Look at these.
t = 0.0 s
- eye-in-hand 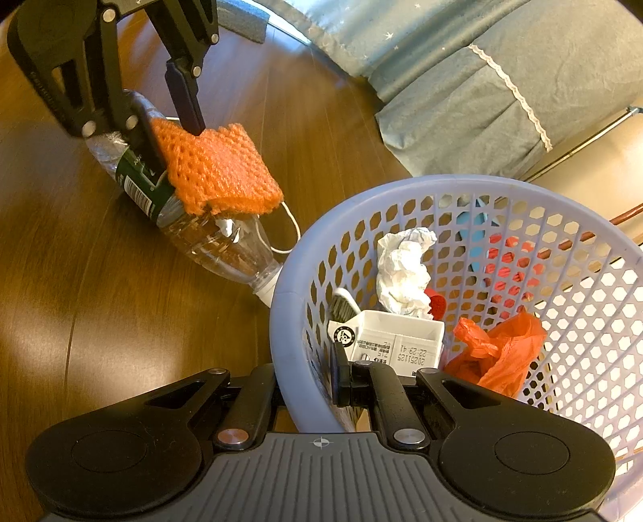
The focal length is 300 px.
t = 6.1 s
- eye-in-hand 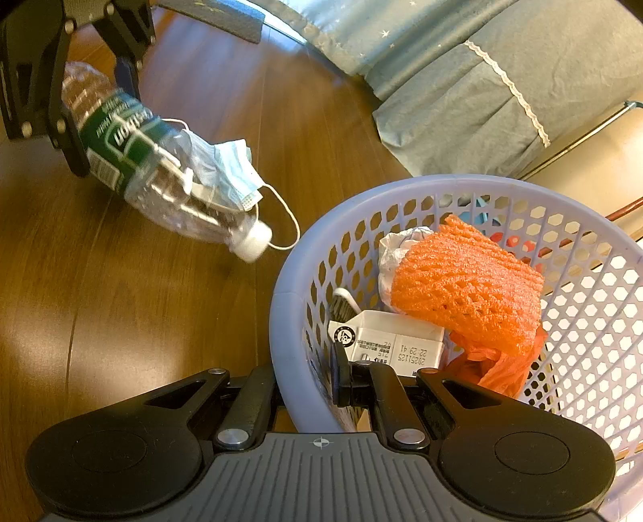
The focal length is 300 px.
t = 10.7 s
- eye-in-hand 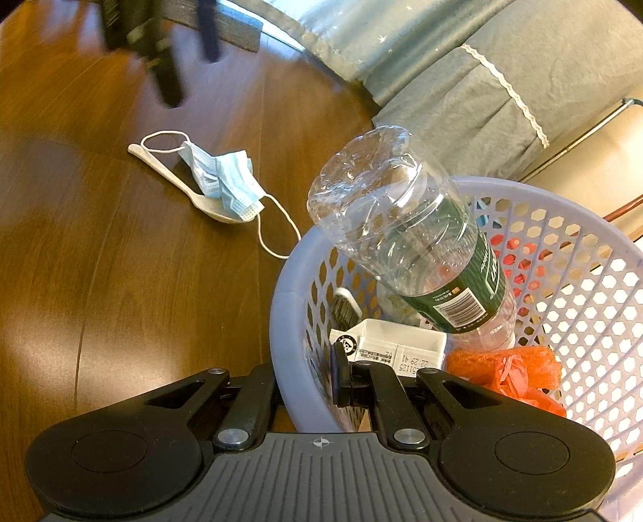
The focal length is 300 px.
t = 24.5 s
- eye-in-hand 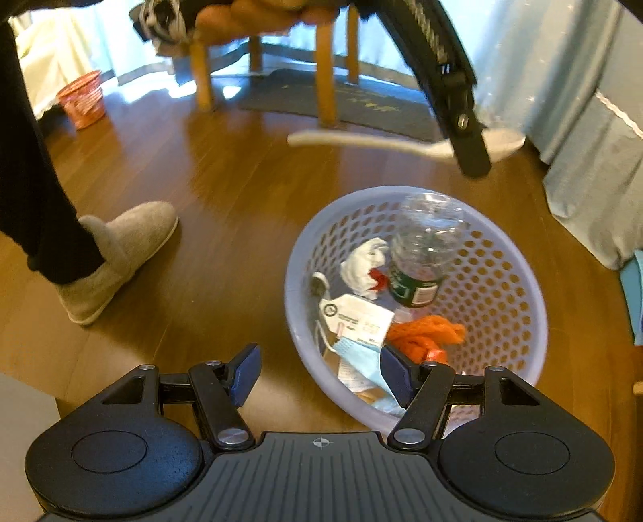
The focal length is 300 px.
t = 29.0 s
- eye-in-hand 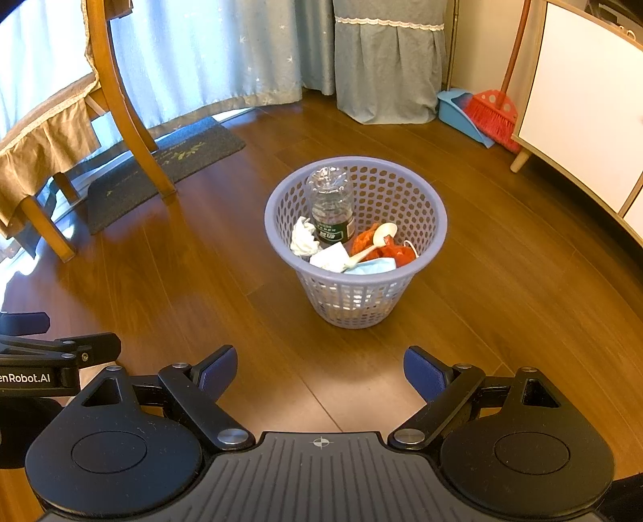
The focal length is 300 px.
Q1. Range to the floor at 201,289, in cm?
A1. 56.6 cm

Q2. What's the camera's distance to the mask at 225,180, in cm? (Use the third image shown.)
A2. 22.7 cm

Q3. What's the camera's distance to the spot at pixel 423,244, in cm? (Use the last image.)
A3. 41.2 cm

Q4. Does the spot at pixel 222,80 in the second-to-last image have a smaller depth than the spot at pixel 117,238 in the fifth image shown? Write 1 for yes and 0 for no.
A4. 0

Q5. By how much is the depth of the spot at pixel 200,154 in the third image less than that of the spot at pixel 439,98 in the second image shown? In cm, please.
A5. 27.7 cm

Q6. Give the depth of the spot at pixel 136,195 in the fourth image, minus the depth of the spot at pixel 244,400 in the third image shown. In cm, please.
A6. 44.1 cm

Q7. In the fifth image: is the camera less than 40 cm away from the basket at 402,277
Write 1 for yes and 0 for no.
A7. 1

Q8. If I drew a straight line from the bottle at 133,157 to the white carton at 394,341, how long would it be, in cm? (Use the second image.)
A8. 17.2 cm

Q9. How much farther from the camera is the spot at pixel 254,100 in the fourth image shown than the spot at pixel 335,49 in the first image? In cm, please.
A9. 9.8 cm

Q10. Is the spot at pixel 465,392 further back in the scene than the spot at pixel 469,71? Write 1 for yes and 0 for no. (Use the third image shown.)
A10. 0

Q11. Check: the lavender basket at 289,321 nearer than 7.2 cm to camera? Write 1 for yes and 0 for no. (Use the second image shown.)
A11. 0

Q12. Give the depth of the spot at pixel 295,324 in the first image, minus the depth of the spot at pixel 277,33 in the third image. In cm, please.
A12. -58.0 cm

